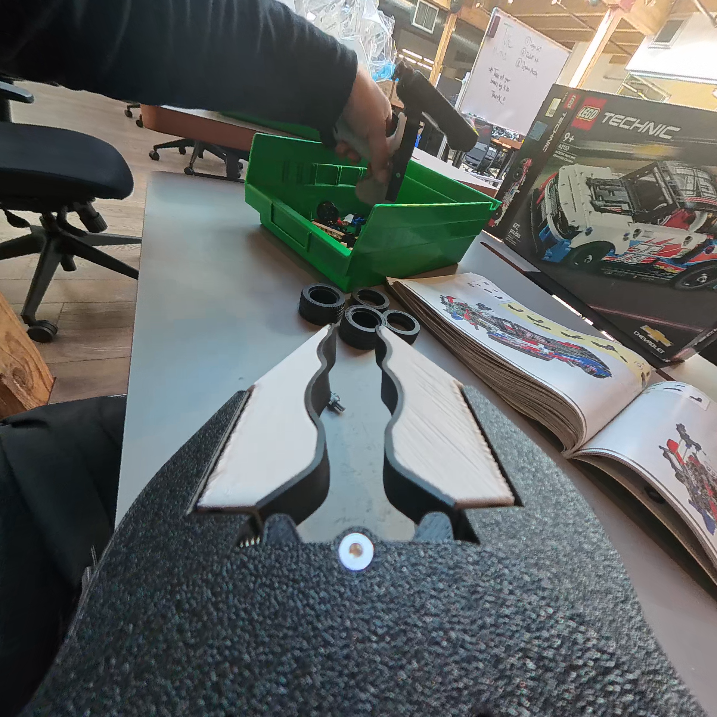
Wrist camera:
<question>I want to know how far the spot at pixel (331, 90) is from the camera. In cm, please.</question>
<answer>It's 33.4 cm away.</answer>
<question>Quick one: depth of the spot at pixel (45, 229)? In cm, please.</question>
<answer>The camera is 102.5 cm from the spot at pixel (45, 229).</answer>
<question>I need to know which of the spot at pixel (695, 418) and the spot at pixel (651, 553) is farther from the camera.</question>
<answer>The spot at pixel (695, 418).</answer>
